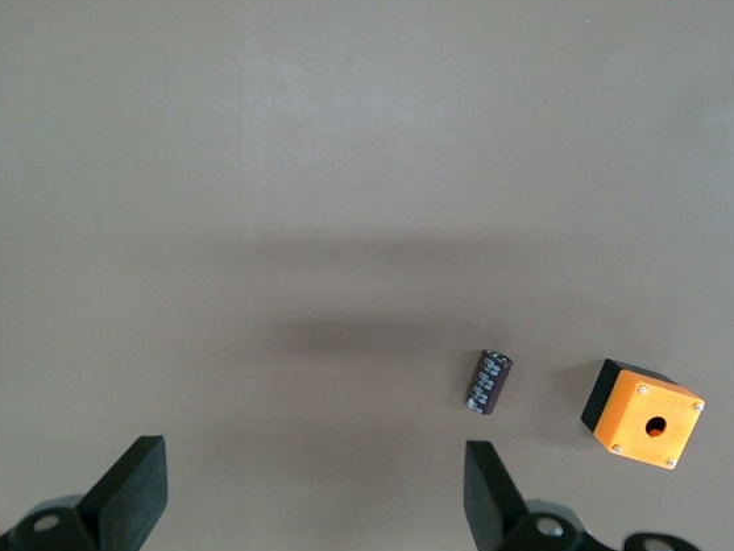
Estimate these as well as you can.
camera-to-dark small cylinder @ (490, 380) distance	0.522m
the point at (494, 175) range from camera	0.504m
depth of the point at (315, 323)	0.530m
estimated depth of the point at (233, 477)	0.565m
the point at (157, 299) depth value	0.520m
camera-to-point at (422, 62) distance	0.480m
